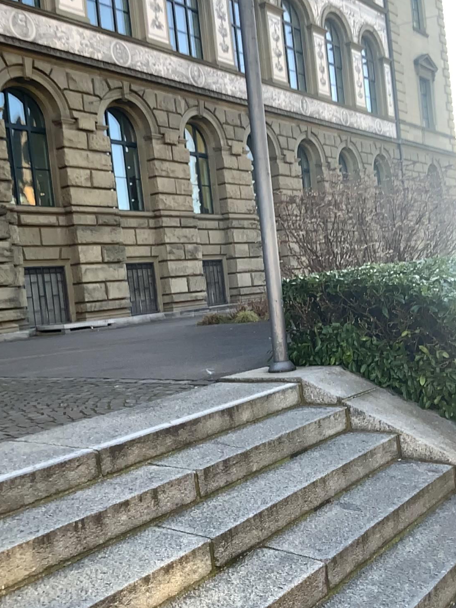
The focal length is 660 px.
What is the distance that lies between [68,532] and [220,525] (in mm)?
612

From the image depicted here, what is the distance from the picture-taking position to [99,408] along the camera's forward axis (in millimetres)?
4082

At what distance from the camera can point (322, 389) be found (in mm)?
4396

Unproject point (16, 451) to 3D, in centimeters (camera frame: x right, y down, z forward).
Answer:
(-97, 68, 307)

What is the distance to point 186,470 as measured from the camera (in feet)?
10.2

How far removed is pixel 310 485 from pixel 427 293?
1.83 m

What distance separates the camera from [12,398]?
4463 mm

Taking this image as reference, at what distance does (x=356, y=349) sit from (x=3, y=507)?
2.84 metres

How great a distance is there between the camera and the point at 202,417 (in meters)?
3.66

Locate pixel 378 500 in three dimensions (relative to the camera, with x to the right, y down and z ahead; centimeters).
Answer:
(73, 96, 322)

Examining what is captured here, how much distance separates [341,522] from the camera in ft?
9.84

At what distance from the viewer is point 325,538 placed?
285 centimetres

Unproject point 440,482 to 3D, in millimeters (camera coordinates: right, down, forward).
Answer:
(1142, 962, 3546)

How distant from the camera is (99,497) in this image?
8.98 ft

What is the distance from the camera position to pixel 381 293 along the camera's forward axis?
4.69 meters
